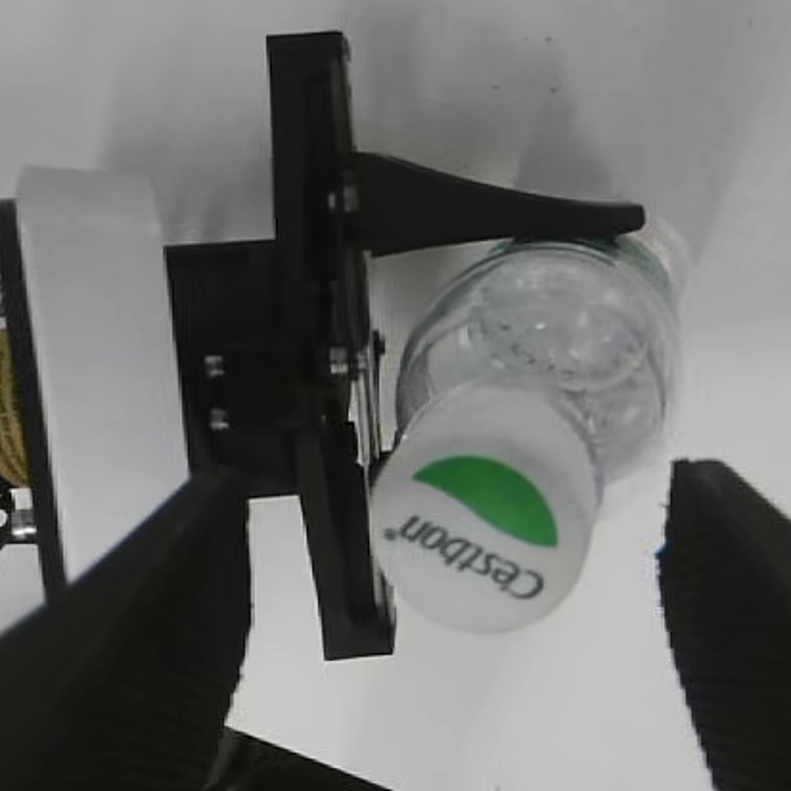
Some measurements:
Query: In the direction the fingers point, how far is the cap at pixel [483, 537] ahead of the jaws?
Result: 0.7 centimetres.
